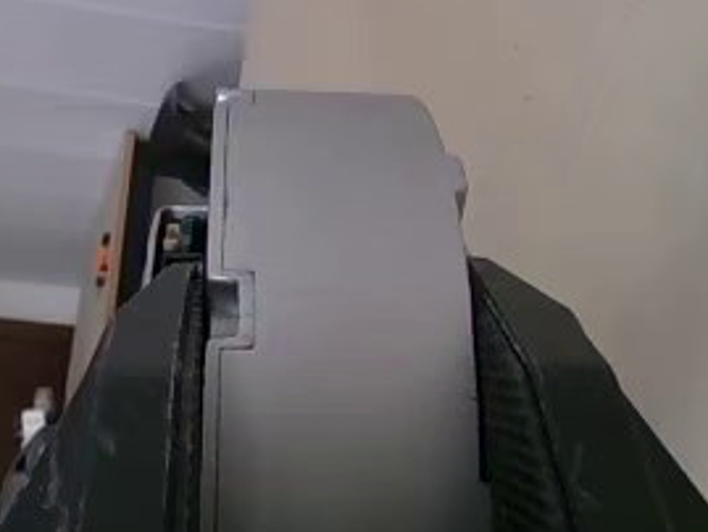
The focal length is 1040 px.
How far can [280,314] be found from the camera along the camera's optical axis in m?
0.088

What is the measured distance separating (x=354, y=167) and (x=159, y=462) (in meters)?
0.038

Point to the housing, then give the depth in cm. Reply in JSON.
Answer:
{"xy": [343, 385], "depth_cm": 8.5}

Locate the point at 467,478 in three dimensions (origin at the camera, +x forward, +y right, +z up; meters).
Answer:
(0.084, 0.008, -0.016)

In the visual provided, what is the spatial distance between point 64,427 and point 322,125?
0.042 meters

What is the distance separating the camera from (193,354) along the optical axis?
8.5 cm

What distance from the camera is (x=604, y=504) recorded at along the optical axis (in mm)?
72

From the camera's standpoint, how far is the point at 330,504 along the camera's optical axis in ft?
0.270

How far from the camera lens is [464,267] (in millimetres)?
93

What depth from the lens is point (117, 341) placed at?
8.1 cm

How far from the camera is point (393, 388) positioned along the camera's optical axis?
86mm

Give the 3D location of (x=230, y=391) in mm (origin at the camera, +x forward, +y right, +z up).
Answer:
(85, -10, -10)

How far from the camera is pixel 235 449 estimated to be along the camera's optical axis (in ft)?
0.273
